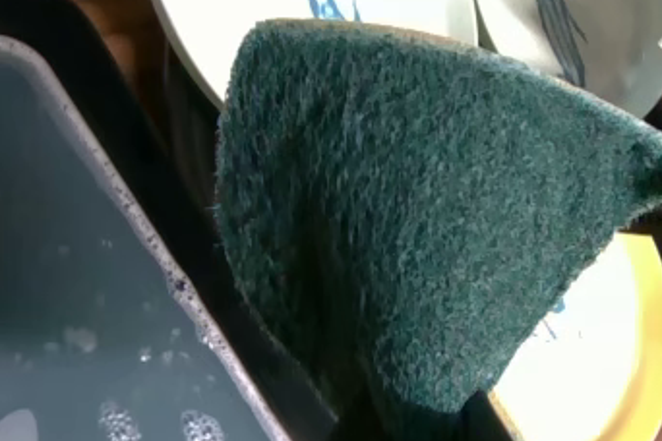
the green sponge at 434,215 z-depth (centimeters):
8.0
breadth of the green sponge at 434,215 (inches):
2.2
